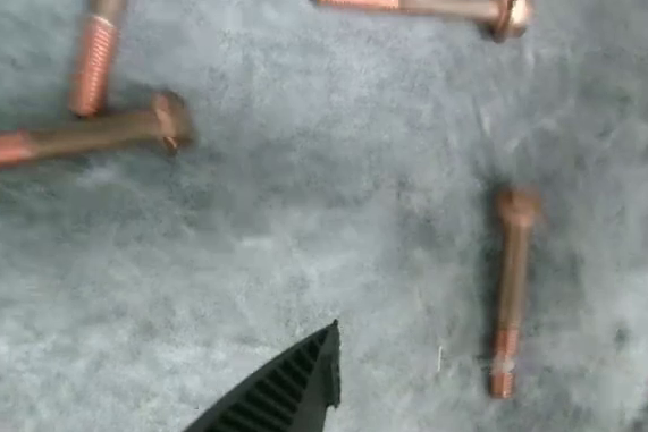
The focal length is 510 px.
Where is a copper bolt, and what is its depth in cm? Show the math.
Pixel: (508, 289)
Edges: (509, 396), (518, 190)
Apparent span = √((518 − 509)² + (396 − 190)²) = 206 px
Real span ≈ 7.5 cm
Depth = focal length × real span ÷ apparent span = 510 × 7.5 ÷ 206 = 18.6 cm
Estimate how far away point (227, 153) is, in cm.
17.2
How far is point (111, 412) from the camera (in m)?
0.168
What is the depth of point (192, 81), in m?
0.169
